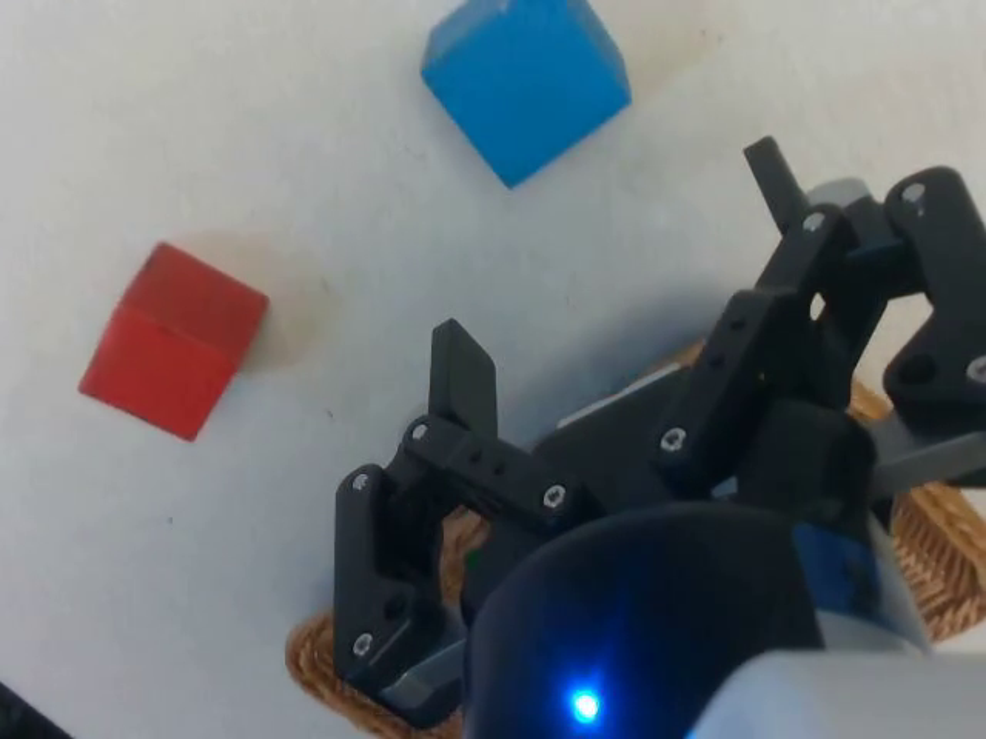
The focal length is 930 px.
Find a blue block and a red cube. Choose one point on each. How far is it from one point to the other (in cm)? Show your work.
Blue block: pixel (529, 73), depth ≈ 29.0 cm
Red cube: pixel (182, 327), depth ≈ 35.7 cm
Offset across the image ≈ 14.9 cm
Depth offset = 35.7 - 29.0 = 6.7 cm
Distance = √(offset across the image² + depth offset²) = √(14.9² + 6.7²) = 16.3 cm
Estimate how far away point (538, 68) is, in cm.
29.0
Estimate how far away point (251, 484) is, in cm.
46.5
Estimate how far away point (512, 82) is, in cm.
29.3
